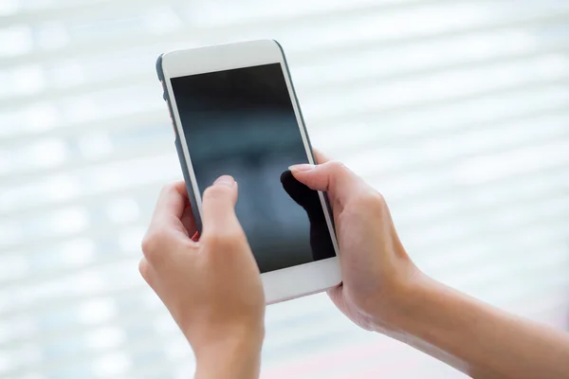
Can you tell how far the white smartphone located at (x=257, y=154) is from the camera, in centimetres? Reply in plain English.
The white smartphone located at (x=257, y=154) is at a depth of 42.4 cm.
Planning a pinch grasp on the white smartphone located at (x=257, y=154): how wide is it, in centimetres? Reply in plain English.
The real-world width of the white smartphone located at (x=257, y=154) is close to 6.9 cm.
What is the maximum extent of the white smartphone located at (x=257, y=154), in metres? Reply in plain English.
Measured along its longest side, the white smartphone located at (x=257, y=154) is about 0.140 m.
